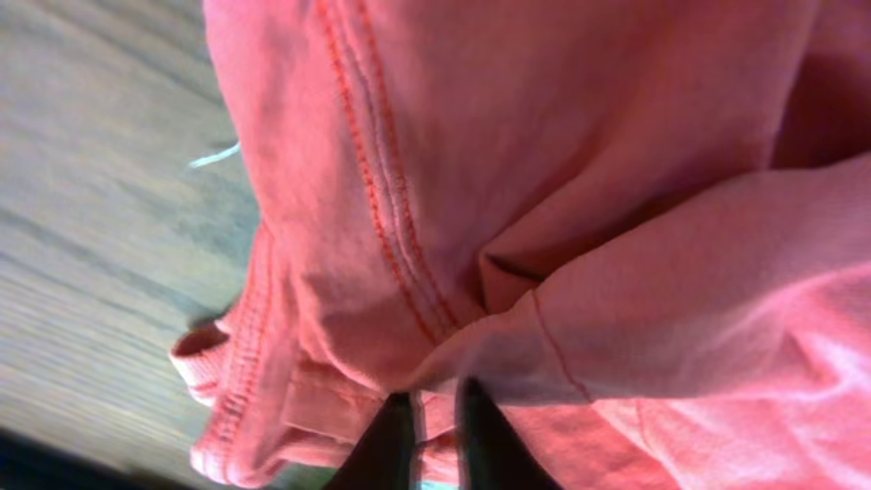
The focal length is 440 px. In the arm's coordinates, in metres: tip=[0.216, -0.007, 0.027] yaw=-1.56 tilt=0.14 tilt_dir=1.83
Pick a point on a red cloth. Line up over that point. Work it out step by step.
Red cloth: pixel (561, 176)
Spot straight below the gripper: (439, 374)
Error right in the picture ≈ 0.023 m
Error up in the picture ≈ 0.042 m
Picture right, in the arm's axes = (cos(yaw), sin(yaw)) = (cos(-1.56), sin(-1.56)) = (0.011, -1.000)
Picture up, in the arm's axes = (-sin(yaw), cos(yaw)) = (1.000, 0.011)
Move = error right × picture right + error up × picture up = 0.023 × (0.011, -1.000) + 0.042 × (1.000, 0.011) = (0.042, -0.023) m
New position = tip + move = (0.216, -0.007) + (0.042, -0.023) = (0.258, -0.030) m
Distance to move = √(0.042² + (-0.023)²) = 0.048 m
Lined up before moving (within 0.02 m)? 0.048 ≥ 0.02, so no
